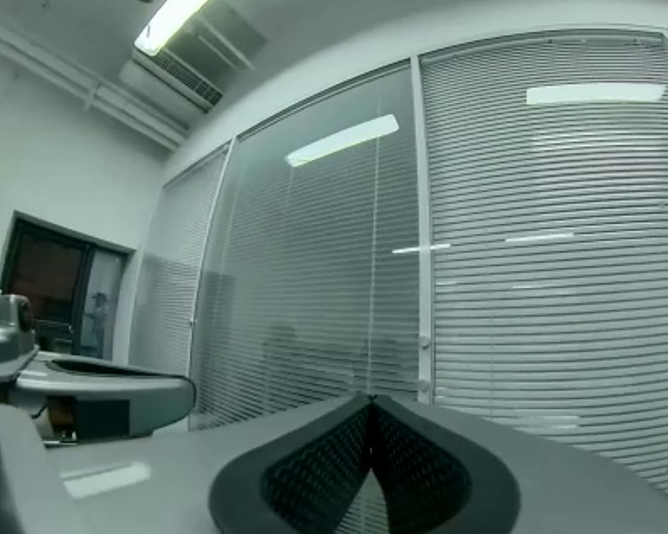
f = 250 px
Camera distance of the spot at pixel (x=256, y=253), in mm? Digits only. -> 1098
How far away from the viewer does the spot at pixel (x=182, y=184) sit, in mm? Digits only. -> 1916
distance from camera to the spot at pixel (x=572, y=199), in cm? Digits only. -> 48.8
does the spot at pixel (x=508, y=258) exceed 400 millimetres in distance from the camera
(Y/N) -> Y
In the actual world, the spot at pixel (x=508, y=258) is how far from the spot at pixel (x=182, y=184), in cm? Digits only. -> 225.1
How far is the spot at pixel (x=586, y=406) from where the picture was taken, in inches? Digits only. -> 13.9
